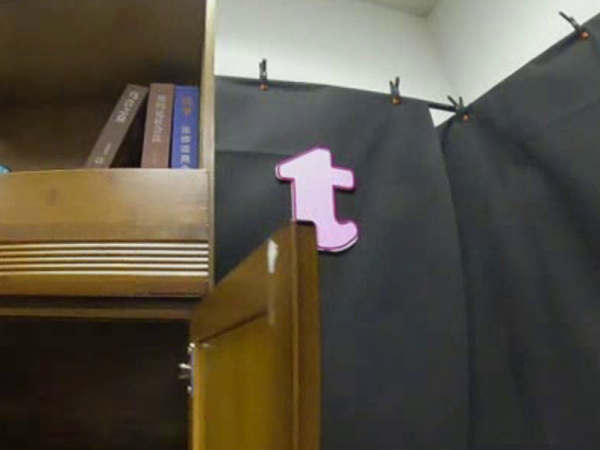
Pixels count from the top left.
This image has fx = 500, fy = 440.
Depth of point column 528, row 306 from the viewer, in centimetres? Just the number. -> 97.4
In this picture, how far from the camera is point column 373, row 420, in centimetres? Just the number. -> 92.3
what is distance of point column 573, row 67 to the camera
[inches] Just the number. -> 37.5
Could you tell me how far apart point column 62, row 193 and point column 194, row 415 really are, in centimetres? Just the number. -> 28.2
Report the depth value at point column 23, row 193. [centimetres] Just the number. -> 43.4
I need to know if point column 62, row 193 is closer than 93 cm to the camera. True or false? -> true
